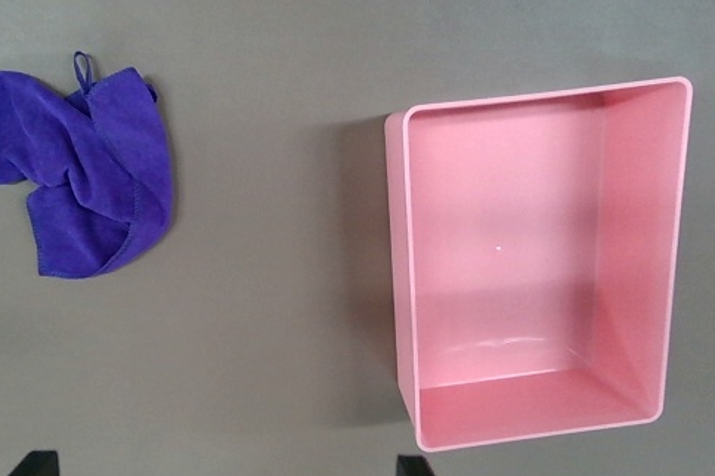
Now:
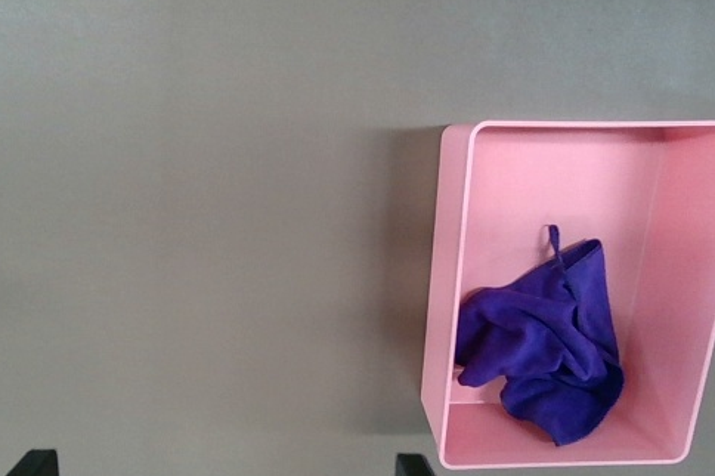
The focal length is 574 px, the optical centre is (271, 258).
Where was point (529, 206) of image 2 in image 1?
[479, 184]
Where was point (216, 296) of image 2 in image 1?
[183, 306]
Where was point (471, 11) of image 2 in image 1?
[398, 0]
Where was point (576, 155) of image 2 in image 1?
[520, 130]
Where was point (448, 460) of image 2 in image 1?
[426, 443]
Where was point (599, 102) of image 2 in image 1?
[535, 76]
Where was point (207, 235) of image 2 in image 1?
[167, 248]
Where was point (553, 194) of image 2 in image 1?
[502, 170]
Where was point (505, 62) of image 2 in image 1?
[438, 47]
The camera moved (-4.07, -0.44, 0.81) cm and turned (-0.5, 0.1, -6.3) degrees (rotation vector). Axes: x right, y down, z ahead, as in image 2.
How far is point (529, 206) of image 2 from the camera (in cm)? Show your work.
Match in image 1: (479, 184)
Lens distortion: small
Without the rotation = (479, 184) rotated by (0.5, -0.1, 6.3) degrees = (485, 202)
Disparity in x = 485 − 529 = -44 px
Pixels from centre = 485 − 271 = 214 px
Depth = (focal length × move right − pixels from centre × move ahead) ÷ disparity = (574 × (-4.07) − 214 × 0.81) ÷ (-44) = (-2336.18 − 173.34) ÷ (-44) = -2509.52 ÷ (-44) = 57.0 cm
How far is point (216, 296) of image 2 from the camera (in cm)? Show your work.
Match in image 1: (183, 306)
Lens distortion: small
Without the rotation = (183, 306) rotated by (0.5, -0.1, 6.3) degrees = (178, 291)
Disparity in x = 178 − 216 = -38 px
Pixels from centre = 178 − 271 = -93 px
Depth = (focal length × move right − pixels from centre × move ahead) ÷ disparity = (574 × (-4.07) − (-93) × 0.81) ÷ (-38) = (-2336.18 − (-75.33)) ÷ (-38) = -2260.85 ÷ (-38) = 59.5 cm
